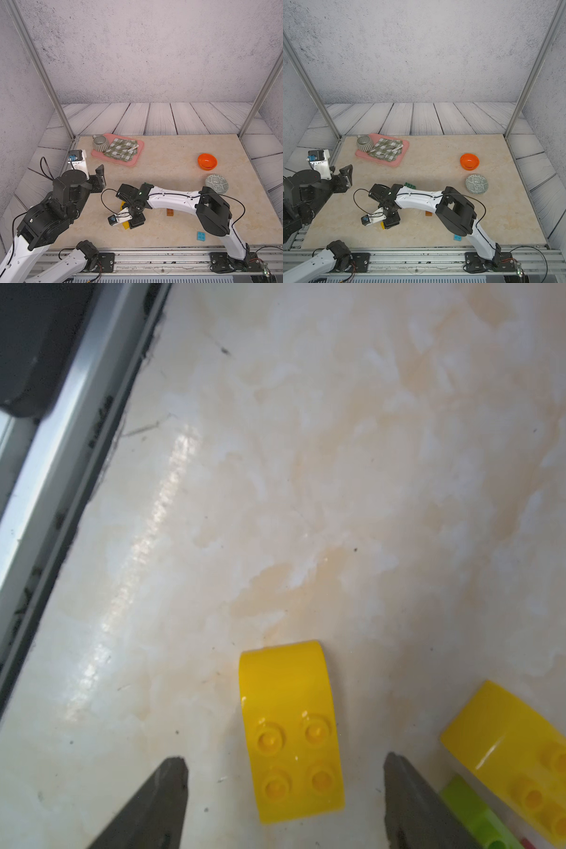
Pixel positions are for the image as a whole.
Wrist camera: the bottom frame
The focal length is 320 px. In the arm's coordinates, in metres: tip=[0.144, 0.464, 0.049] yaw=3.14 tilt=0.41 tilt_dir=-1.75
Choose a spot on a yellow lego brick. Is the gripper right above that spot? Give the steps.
Yellow lego brick: pixel (292, 734)
Spot straight below the gripper: (287, 745)
Error right in the picture: about 0.001 m
Error up in the picture: about 0.004 m
Picture right, in the arm's axes = (cos(yaw), sin(yaw)) = (cos(3.14), sin(3.14)) = (-1.000, 0.002)
Picture up, in the arm's axes = (-sin(yaw), cos(yaw)) = (-0.002, -1.000)
Move = error right * picture right + error up * picture up = 0.001 * (-1.000, 0.002) + 0.004 * (-0.002, -1.000) = (-0.001, -0.004) m
Goal = tip + move = (0.144, 0.464) + (-0.001, -0.004) = (0.143, 0.460) m
Length of the move = sqrt((-0.001)^2 + (-0.004)^2) = 0.004 m
Lined up (within 0.02 m)? 0.004 < 0.02, so yes
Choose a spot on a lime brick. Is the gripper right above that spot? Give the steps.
Lime brick: pixel (473, 812)
Spot straight below the gripper: (287, 745)
Error right in the picture: about 0.071 m
Error up in the picture: about -0.031 m
Picture right, in the arm's axes = (cos(yaw), sin(yaw)) = (cos(3.14), sin(3.14)) = (-1.000, 0.002)
Picture up, in the arm's axes = (-sin(yaw), cos(yaw)) = (-0.002, -1.000)
Move = error right * picture right + error up * picture up = 0.071 * (-1.000, 0.002) + (-0.031) * (-0.002, -1.000) = (-0.071, 0.031) m
Goal = tip + move = (0.144, 0.464) + (-0.071, 0.031) = (0.073, 0.495) m
Length of the move = sqrt((-0.071)^2 + 0.031^2) = 0.077 m
Lined up (within 0.02 m)? 0.077 >= 0.02, so no
